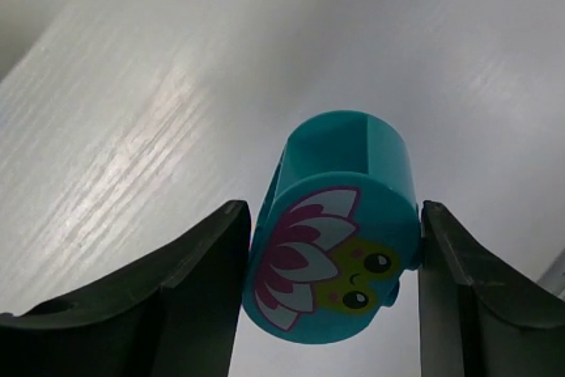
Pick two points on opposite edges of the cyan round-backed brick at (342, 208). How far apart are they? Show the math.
True span ≈ 6.6 cm
Opposite edges: (319, 344), (360, 112)
Span in the image = sqrt((360 - 319)^2 + (344 - 112)^2) = 236 px
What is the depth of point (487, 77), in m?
0.25
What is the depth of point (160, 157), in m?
0.23
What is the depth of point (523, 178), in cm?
26.8
